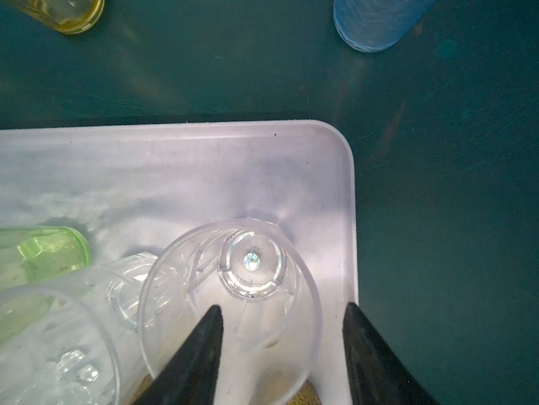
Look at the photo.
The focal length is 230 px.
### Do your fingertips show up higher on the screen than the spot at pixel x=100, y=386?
Yes

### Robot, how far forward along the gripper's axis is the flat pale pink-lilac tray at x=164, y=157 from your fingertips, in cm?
12.2 cm

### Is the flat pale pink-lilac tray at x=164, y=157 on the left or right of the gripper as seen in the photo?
Left

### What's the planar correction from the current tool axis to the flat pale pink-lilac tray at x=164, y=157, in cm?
Left 9.7 cm and up 2.6 cm

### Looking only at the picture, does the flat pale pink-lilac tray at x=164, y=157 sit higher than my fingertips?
Yes

